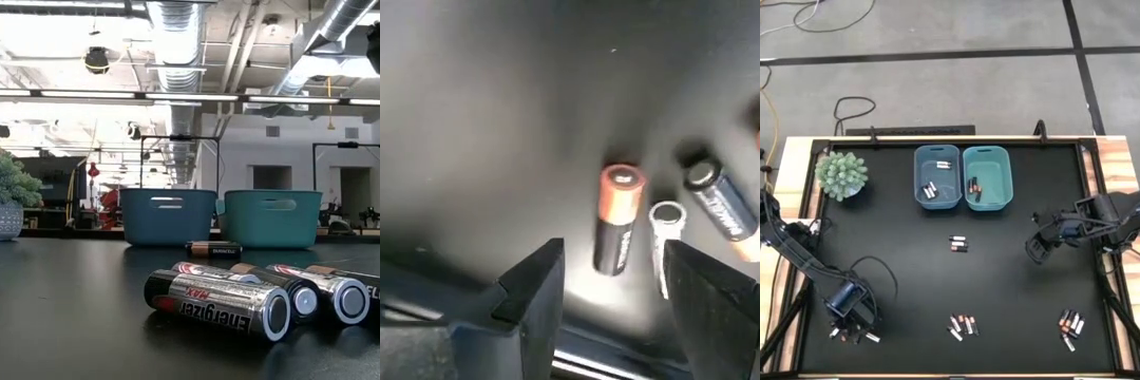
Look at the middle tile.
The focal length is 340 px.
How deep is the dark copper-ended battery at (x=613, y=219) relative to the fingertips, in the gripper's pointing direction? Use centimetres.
2.0
